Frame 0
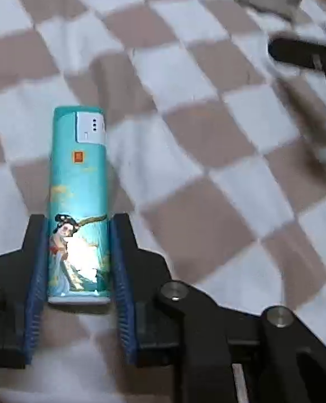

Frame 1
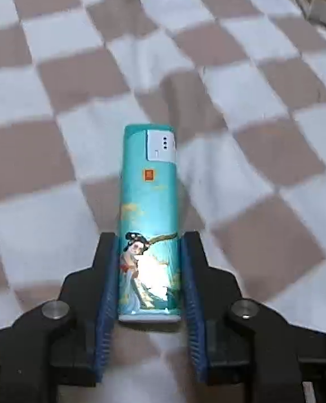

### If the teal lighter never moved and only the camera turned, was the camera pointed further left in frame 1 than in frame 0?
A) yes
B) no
A)

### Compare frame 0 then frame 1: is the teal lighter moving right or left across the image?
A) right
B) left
A)

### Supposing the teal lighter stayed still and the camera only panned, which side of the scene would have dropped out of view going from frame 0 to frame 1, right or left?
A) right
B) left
A)

